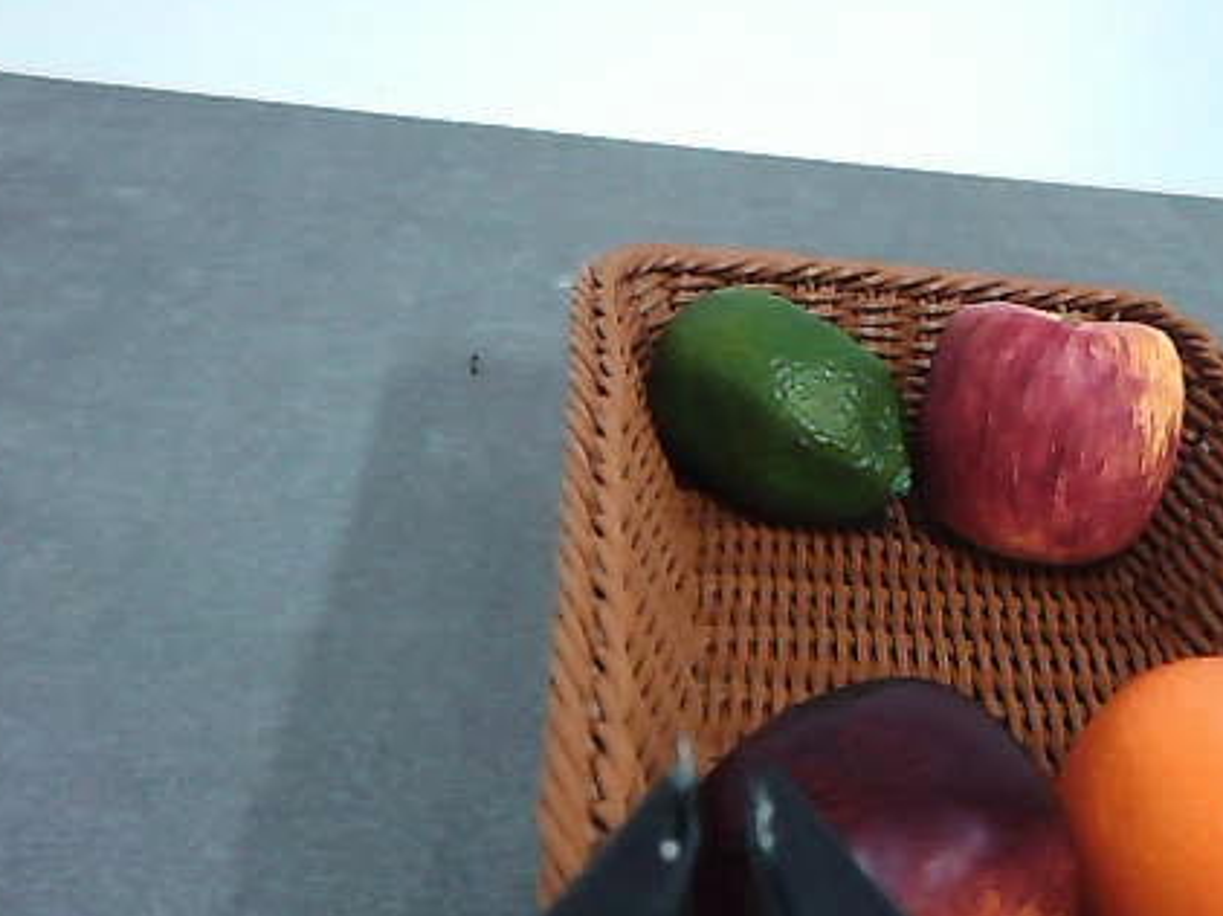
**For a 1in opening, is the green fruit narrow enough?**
Nope

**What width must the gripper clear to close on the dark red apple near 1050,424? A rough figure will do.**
3in

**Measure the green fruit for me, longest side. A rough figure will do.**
3in

